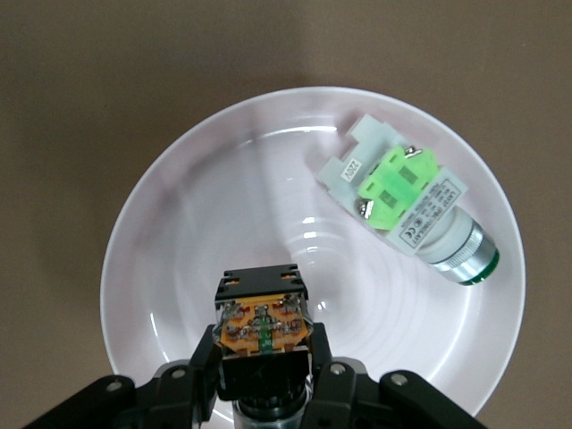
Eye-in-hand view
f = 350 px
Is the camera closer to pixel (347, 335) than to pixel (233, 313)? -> nope
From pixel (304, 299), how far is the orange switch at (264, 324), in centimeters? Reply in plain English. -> Around 1.8 cm, point to point.
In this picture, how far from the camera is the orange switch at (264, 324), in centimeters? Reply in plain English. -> That's 12.8 cm.
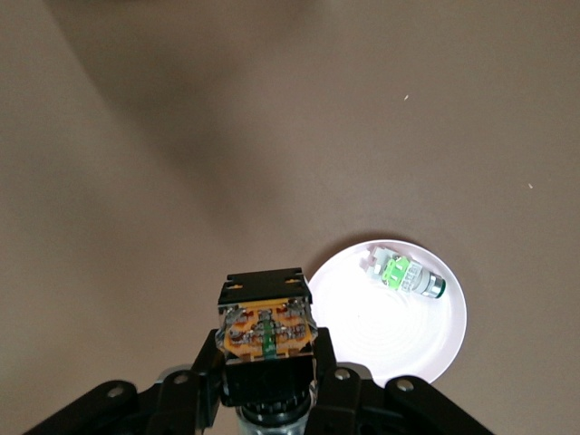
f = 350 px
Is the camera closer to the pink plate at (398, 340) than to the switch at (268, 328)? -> nope
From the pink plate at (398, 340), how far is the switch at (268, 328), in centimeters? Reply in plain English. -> Around 32.0 cm, point to point.
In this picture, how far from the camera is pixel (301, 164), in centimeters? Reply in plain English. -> That's 37.5 cm.
